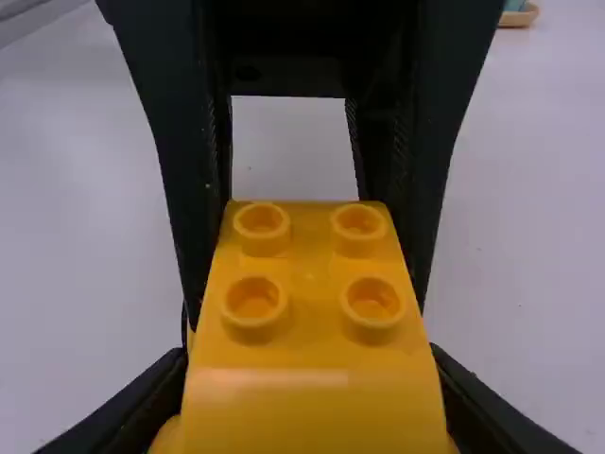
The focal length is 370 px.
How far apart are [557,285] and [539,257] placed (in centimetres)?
1.4

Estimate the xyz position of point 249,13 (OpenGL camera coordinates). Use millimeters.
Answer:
(-14, 58, -97)

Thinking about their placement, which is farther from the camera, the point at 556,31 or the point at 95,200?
the point at 556,31

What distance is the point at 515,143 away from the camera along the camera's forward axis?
211 millimetres

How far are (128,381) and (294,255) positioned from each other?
0.075 m

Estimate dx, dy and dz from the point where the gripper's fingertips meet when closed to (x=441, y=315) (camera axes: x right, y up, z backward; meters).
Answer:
(0.046, 0.006, -0.030)

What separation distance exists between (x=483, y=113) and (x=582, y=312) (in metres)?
0.155

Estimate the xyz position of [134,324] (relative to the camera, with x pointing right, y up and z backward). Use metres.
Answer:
(-0.056, -0.031, -0.122)

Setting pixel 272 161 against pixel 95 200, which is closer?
pixel 95 200

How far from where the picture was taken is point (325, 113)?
0.236 m

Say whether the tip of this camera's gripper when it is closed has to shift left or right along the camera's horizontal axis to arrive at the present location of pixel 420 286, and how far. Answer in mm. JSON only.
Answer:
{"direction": "right", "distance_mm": 24}

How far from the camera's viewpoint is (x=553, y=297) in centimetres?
13.1

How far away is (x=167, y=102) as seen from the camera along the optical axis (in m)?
0.062

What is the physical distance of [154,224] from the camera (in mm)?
157

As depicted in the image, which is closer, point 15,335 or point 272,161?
point 15,335

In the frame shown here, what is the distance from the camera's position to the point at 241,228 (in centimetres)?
6.9

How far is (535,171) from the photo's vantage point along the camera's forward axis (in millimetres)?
189

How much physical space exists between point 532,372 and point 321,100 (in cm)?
19.9

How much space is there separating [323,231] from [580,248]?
0.133 meters

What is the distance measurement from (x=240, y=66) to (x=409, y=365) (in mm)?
93

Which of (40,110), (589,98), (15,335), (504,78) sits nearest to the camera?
(15,335)

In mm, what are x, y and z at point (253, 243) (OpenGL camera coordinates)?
(-9, -2, -66)

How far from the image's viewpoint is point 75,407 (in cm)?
10.2

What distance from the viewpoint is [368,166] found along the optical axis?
101 mm

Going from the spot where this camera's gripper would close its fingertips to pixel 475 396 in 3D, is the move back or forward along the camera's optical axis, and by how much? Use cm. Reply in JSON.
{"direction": "back", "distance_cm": 3.2}

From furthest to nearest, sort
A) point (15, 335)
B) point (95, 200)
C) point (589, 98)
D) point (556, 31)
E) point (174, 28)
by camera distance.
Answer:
1. point (556, 31)
2. point (589, 98)
3. point (95, 200)
4. point (15, 335)
5. point (174, 28)

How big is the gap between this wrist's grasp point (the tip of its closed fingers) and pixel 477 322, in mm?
64
